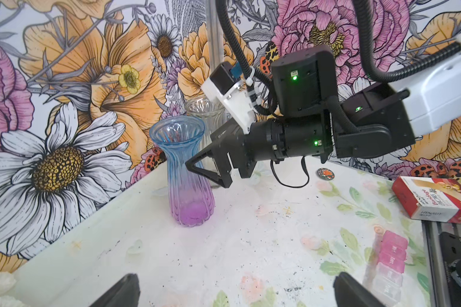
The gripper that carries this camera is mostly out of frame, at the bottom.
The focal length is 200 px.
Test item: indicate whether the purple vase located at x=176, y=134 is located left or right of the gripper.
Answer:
left
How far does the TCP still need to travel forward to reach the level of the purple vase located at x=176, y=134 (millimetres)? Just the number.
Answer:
319
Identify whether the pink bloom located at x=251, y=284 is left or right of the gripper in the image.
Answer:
right
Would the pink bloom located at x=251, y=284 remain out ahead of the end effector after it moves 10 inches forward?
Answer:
no
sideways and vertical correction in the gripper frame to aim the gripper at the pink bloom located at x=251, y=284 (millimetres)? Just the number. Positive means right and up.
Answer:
[30, -259]
